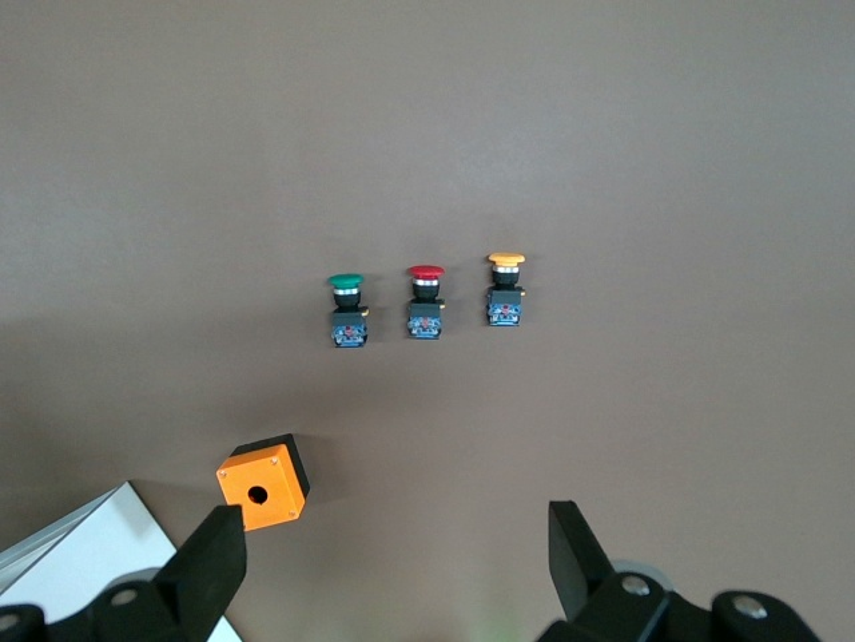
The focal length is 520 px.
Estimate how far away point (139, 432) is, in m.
0.618
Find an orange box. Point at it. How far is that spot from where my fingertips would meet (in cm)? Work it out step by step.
Where the fingertips would meet: pixel (396, 511), depth ≈ 16.4 cm
Orange box: pixel (262, 478), depth ≈ 56.5 cm
Forward = object depth − fingertip depth = 56.5 − 16.4 = 40.1 cm
Right of the fingertips ≈ -17.3 cm
Down from the fingertips ≈ 11.0 cm
Straight-line distance = √(forward² + right² + down²) = √(40.1² + (-17.3)² + 11.0²) = 45.0 cm
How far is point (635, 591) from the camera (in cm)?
10.1
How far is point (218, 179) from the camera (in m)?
0.564
